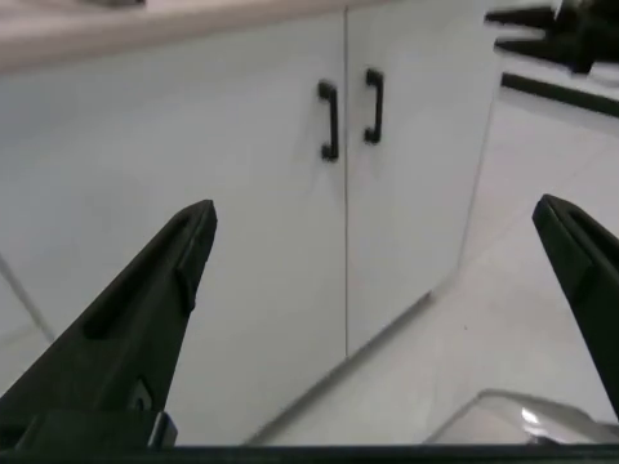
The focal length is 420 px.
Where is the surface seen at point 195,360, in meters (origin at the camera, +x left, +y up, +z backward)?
(0.156, -0.177, -0.595)

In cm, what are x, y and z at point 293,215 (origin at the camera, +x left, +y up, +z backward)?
(2.2, 2.2, -59.9)

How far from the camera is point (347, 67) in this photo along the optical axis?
54.9 cm

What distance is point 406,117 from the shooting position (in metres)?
0.674

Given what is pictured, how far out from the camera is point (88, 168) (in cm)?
40.0

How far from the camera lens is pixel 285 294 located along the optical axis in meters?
0.663

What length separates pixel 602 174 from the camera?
154.7cm

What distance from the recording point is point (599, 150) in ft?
5.546

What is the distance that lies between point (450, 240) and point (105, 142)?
78.4 cm

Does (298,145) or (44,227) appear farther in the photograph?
(298,145)

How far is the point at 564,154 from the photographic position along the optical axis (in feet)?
5.429

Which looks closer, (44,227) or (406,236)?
(44,227)

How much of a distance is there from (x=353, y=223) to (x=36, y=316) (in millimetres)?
443

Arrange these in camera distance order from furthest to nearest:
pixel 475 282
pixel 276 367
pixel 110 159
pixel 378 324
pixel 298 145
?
pixel 475 282, pixel 378 324, pixel 276 367, pixel 298 145, pixel 110 159

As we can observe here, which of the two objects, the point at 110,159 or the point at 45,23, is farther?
the point at 110,159

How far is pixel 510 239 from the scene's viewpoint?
4.156 feet

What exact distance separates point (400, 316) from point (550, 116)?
1.458 m

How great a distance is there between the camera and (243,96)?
1.535 feet

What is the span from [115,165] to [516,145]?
5.498ft

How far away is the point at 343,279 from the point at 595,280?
664mm

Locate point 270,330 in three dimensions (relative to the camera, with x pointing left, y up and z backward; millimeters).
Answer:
(62, -157, -677)

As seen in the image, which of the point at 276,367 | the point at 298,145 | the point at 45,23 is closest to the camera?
the point at 45,23

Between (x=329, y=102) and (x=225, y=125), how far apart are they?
5.42 inches
